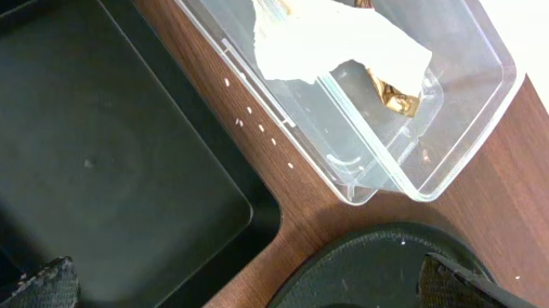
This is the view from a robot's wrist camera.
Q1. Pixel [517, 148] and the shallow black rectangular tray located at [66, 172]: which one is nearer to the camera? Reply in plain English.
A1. In this photo, of pixel [517, 148] and the shallow black rectangular tray located at [66, 172], the one closer to the camera is the shallow black rectangular tray located at [66, 172].

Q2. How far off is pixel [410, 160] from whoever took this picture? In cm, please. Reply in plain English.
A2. From the lens, pixel [410, 160] is about 36.6cm away.

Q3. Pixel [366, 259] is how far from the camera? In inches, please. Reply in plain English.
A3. The distance between the lens and pixel [366, 259] is 14.6in.

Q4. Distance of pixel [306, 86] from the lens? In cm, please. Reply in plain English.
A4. The distance between the lens and pixel [306, 86] is 35.3cm.

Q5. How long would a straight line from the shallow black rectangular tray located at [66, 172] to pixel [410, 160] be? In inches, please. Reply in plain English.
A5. The distance from the shallow black rectangular tray located at [66, 172] to pixel [410, 160] is 12.5in.

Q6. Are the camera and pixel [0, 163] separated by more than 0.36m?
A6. nope

